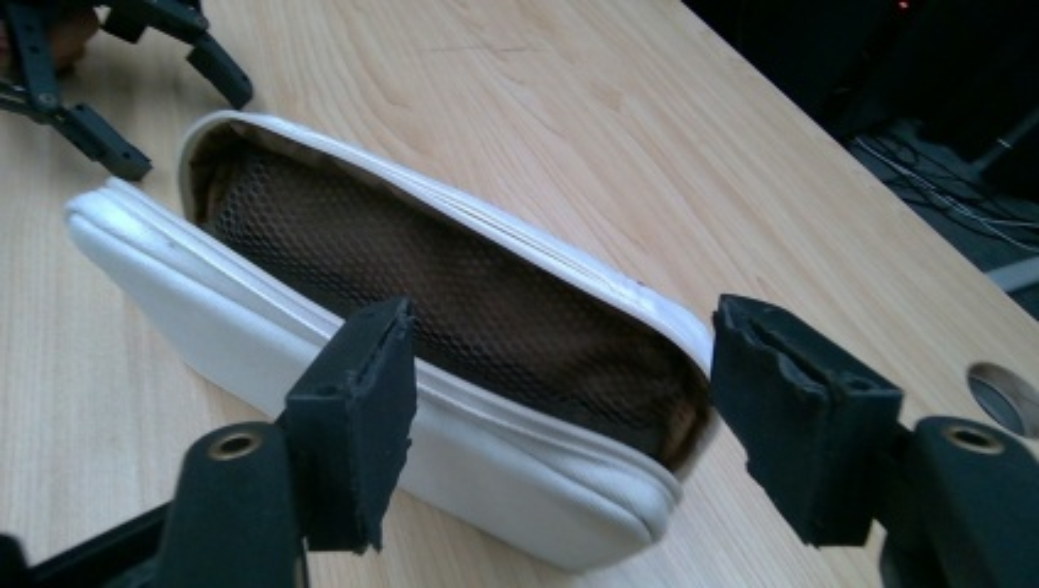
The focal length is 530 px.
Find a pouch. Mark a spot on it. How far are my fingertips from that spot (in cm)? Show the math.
Where the fingertips would meet: pixel (560, 324), depth ≈ 11.2 cm
Pouch: pixel (564, 358), depth ≈ 18.3 cm
Forward = object depth - fingertip depth = 18.3 - 11.2 = 7.1 cm
Right of the fingertips ≈ 0.7 cm
Down from the fingertips ≈ 1.6 cm
Total distance = √(forward² + right² + down²) = √(7.1² + 0.7² + 1.6²) = 7.3 cm
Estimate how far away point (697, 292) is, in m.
0.316
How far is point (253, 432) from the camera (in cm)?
6.6
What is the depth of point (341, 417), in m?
0.066
